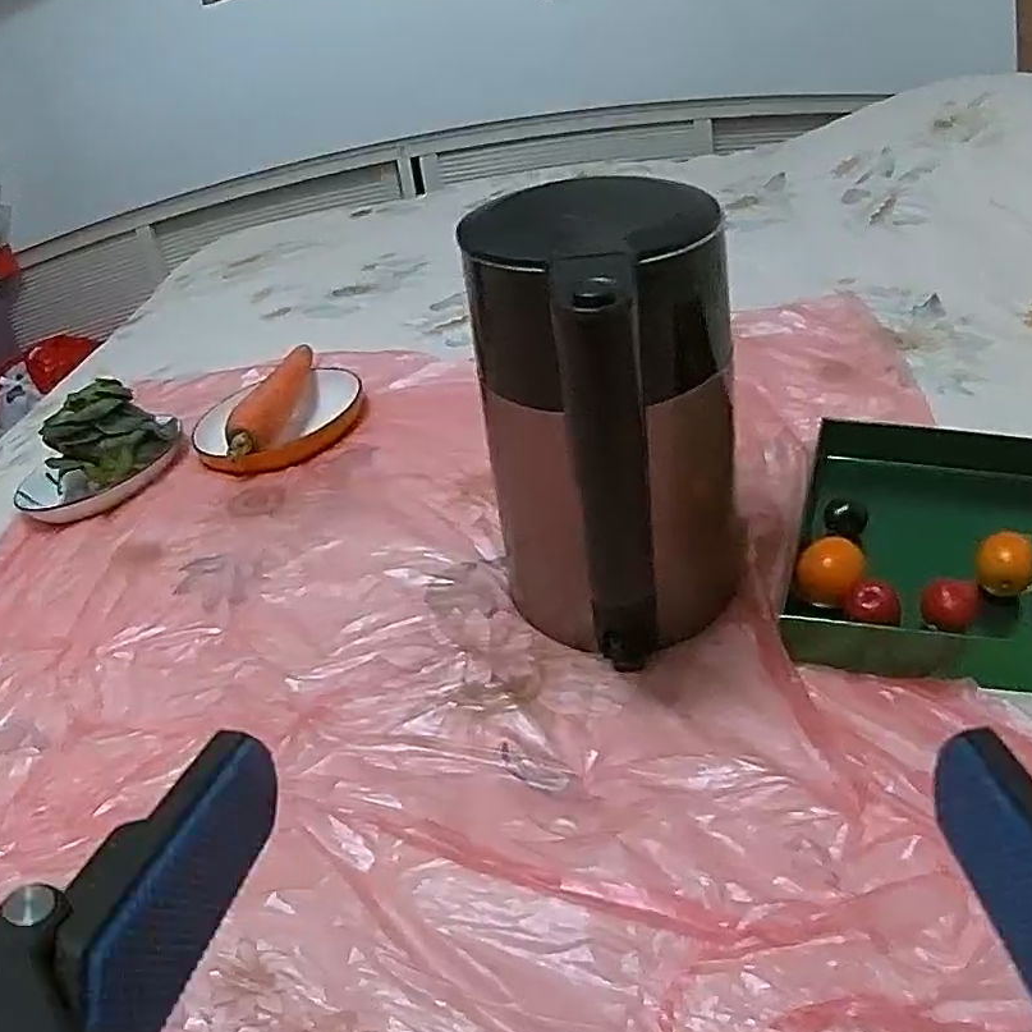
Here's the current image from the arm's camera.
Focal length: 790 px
### I'd like to know the width of the kettle.
[A] 6.8 centimetres
[B] 42.3 centimetres
[C] 23.0 centimetres
[D] 12.5 centimetres
[D] 12.5 centimetres

### distance camera the pink plastic sheet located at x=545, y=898
[A] 49.9 centimetres
[B] 156.4 centimetres
[C] 88.4 centimetres
[D] 28.2 centimetres
[D] 28.2 centimetres

### What's your best estimate of how long the kettle is?
[A] 13.1 centimetres
[B] 25.7 centimetres
[B] 25.7 centimetres

